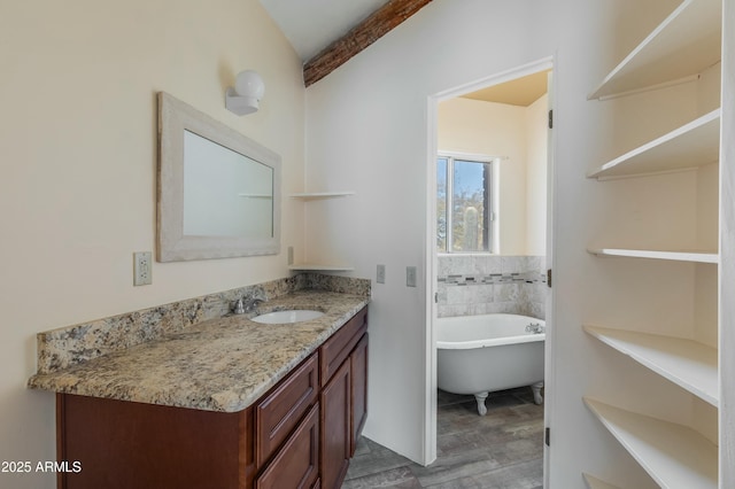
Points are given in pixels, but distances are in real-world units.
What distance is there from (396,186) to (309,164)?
0.75 metres

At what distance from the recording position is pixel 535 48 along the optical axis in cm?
155

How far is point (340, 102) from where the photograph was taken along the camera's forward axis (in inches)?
88.5

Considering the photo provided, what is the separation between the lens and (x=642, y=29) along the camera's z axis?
4.08 ft

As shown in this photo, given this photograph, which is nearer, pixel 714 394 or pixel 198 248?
pixel 714 394

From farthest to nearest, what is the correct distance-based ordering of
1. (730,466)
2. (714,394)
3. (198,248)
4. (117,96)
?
(198,248), (117,96), (714,394), (730,466)

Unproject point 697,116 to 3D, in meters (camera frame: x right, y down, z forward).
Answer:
(1.20, -0.47, 1.17)

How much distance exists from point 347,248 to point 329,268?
0.62 ft

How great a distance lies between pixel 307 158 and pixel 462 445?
7.26ft

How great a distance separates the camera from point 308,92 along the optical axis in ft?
7.80

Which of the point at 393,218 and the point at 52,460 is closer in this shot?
the point at 52,460

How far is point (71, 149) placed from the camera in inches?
35.6

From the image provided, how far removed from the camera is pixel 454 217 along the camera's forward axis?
132 inches

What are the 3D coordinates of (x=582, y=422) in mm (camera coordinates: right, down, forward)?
(951, 789, 1418)

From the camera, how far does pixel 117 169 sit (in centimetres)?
103

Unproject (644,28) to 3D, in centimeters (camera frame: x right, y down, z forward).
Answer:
(107, -84, 124)

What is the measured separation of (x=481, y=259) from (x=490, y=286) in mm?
289

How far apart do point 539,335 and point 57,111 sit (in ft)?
9.50

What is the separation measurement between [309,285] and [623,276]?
182 centimetres

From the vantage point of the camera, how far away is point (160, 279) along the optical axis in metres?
1.20

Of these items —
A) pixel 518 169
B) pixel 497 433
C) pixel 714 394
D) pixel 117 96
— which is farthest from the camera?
pixel 518 169

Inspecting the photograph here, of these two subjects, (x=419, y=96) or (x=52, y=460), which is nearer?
(x=52, y=460)

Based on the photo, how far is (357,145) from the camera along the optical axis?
7.08ft
